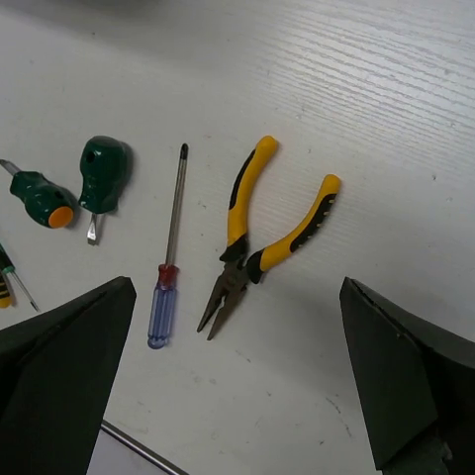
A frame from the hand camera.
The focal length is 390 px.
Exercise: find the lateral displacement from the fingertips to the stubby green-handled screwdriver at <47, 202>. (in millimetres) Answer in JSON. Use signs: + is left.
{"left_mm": 167}
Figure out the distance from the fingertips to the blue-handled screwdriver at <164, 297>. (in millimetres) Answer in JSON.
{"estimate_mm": 184}
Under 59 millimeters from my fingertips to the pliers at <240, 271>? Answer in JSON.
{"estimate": false}
